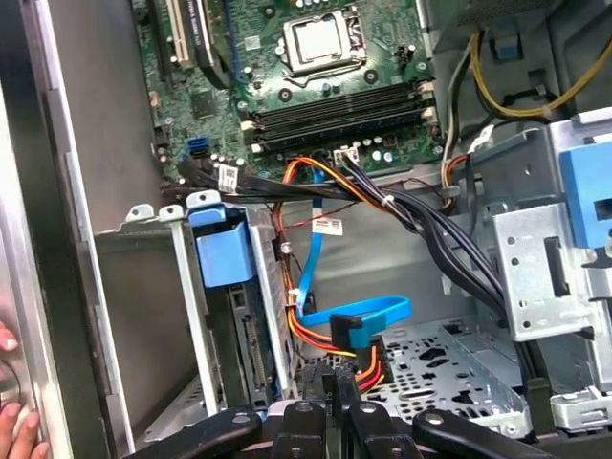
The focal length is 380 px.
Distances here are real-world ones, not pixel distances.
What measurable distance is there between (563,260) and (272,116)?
23.4 cm

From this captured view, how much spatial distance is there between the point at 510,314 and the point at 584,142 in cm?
8.6

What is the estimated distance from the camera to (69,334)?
178mm

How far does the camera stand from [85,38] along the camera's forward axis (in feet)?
0.847

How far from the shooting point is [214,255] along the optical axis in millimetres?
190

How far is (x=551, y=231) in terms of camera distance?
0.174 m

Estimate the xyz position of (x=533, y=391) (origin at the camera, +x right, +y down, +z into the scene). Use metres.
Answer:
(0.103, 0.071, 0.169)

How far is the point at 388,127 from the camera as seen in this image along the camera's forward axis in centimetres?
31.9

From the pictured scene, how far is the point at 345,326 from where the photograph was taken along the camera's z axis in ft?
0.510

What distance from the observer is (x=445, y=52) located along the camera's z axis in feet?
1.072

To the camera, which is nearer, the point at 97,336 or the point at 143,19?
the point at 97,336

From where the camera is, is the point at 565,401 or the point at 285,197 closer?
the point at 565,401

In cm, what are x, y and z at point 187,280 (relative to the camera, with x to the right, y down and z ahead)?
(-6.0, 2.3, 19.3)

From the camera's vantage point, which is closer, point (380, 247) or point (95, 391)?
point (95, 391)

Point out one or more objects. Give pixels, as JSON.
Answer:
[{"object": "blue data cable", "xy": [368, 316]}, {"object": "power plug", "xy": [315, 379]}]

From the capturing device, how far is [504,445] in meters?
0.091

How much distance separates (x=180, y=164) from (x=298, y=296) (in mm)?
137

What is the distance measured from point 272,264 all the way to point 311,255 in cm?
6.0
